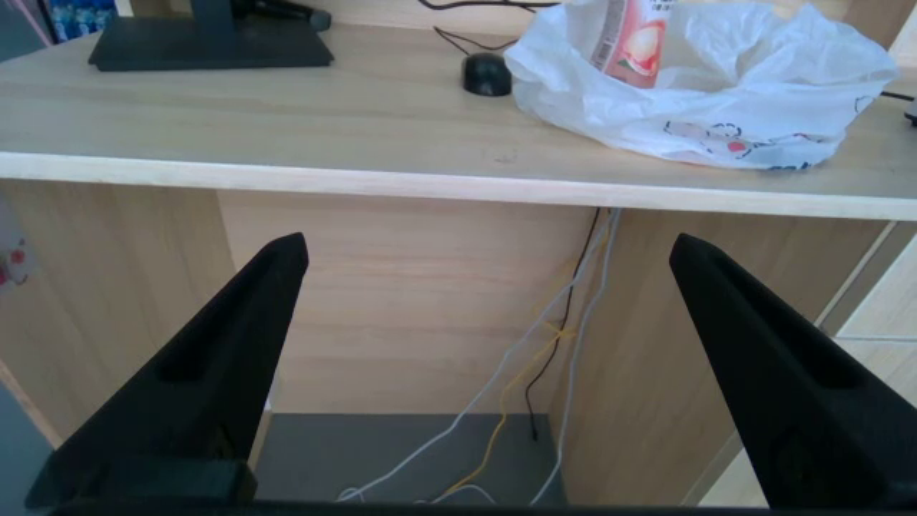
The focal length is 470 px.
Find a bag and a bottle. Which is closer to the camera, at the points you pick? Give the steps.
Bag: pixel (734, 102), depth ≈ 34.4 cm
Bottle: pixel (628, 49), depth ≈ 42.5 cm
Compare the depths: 34.4 < 42.5
Closer: bag
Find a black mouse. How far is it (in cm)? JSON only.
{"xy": [485, 72], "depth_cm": 48.0}
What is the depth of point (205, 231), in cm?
79.5
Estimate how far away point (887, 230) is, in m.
0.39
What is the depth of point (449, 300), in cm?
102.1
